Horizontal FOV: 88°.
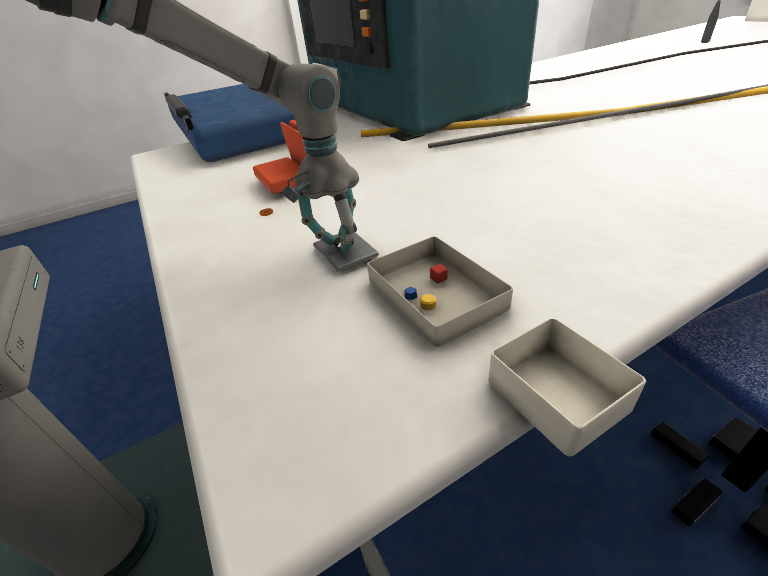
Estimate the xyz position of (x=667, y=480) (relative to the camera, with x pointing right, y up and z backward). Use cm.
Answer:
(82.4, -55.9, -115.7)

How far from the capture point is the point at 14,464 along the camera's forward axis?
2.011ft

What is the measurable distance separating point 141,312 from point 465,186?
1785 millimetres

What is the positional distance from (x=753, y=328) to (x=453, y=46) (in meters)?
1.167

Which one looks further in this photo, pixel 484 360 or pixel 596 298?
pixel 596 298

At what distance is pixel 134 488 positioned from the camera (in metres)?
0.968

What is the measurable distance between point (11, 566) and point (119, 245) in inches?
86.97

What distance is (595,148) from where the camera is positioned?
1.217 meters

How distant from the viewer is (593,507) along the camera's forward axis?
1.118 meters

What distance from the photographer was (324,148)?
70.6 cm

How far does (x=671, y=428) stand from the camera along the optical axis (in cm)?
121.9

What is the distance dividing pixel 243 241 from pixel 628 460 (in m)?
1.281

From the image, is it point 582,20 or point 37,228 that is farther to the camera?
point 582,20

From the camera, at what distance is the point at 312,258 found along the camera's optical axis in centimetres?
86.1

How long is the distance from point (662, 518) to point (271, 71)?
142.6 centimetres

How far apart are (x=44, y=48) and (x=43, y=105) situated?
35.6cm

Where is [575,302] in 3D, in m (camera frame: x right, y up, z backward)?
(0.324, -0.025, -0.674)

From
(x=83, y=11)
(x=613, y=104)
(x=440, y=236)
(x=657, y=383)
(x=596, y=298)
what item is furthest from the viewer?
(x=613, y=104)

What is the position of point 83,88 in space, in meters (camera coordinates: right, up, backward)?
(-2.094, 1.390, -2.776)

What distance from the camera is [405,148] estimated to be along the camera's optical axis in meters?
1.373

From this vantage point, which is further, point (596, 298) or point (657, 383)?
point (657, 383)

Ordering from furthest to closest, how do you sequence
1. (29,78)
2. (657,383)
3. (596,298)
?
(29,78) > (657,383) > (596,298)

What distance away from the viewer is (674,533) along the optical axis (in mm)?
1051
